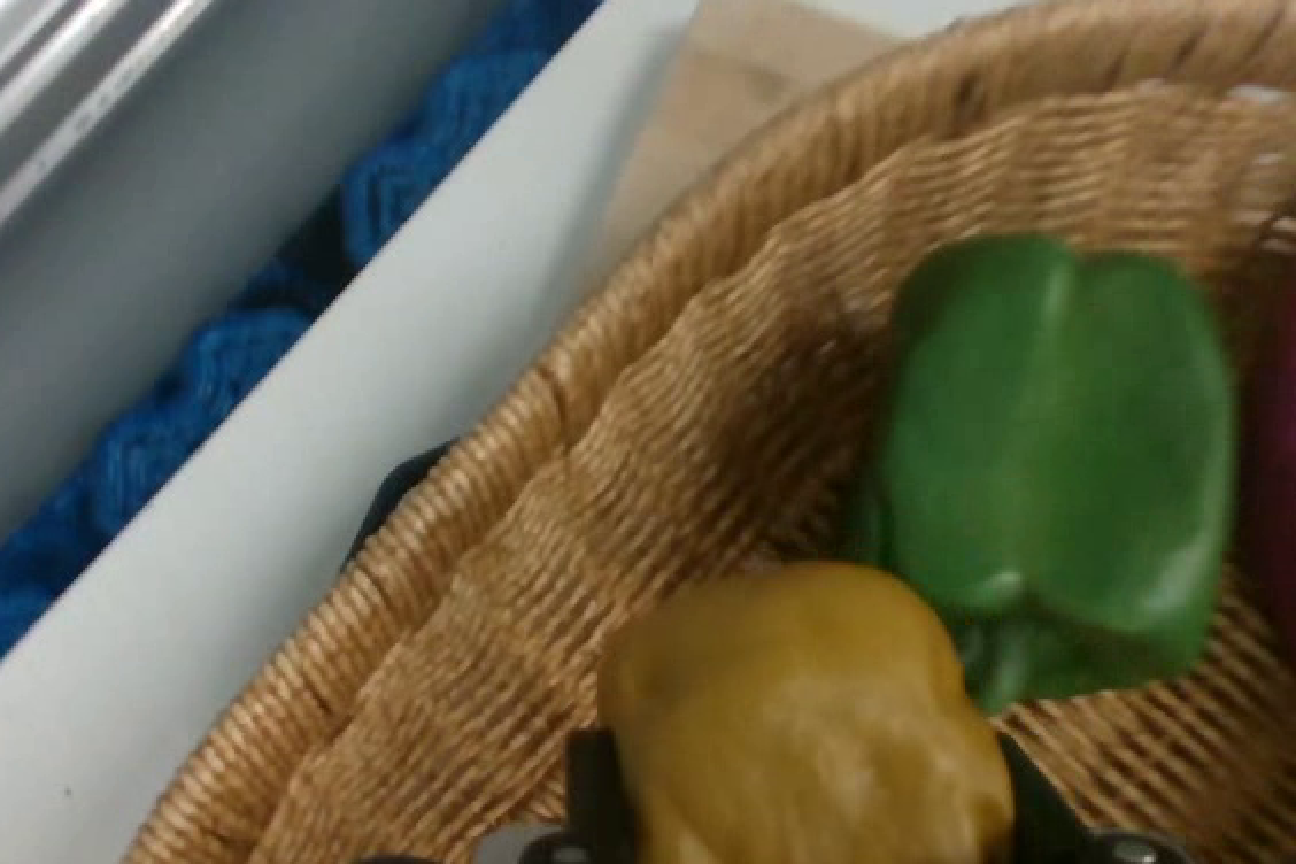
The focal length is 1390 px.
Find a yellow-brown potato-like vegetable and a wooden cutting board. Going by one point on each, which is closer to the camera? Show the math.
Yellow-brown potato-like vegetable: pixel (814, 768), depth ≈ 15.5 cm
Wooden cutting board: pixel (752, 56), depth ≈ 33.8 cm
Depths: 15.5 < 33.8
Answer: yellow-brown potato-like vegetable
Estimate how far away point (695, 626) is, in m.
0.175
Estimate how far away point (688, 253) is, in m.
0.250
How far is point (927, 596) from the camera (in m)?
0.235
